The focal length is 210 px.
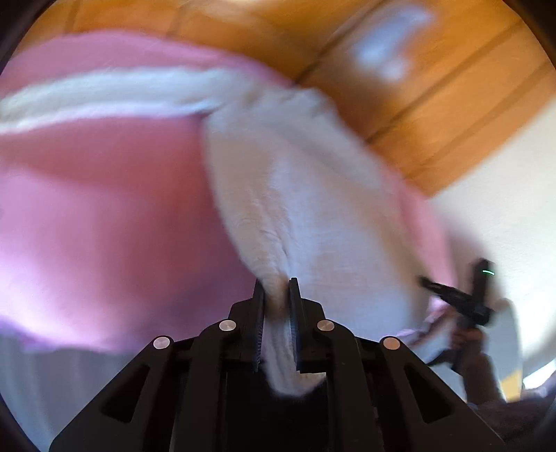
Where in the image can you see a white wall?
(504, 181)

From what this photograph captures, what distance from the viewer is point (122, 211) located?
0.14 metres

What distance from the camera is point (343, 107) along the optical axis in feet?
1.95

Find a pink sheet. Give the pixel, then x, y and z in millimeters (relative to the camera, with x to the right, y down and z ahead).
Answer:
(97,216), at (-147, -13, 128)

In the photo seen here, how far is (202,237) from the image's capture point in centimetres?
18.1

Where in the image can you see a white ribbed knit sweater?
(313, 195)

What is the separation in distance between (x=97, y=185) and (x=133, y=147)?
0.193ft

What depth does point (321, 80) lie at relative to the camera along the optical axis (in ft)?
1.68

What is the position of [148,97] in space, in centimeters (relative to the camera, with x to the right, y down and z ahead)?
(-17.0, -17.5, 20.1)

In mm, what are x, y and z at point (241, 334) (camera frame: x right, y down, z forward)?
(-14, 38, 72)

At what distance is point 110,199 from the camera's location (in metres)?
0.14

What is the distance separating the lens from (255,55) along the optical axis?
0.43 metres

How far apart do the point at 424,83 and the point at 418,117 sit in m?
0.15

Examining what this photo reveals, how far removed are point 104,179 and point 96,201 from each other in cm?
2.5

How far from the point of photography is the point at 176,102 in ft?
0.71

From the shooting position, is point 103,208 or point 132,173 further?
point 132,173

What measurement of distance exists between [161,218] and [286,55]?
55.7 cm

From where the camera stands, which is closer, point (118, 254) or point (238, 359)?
point (238, 359)

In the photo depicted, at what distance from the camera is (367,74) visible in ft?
1.58
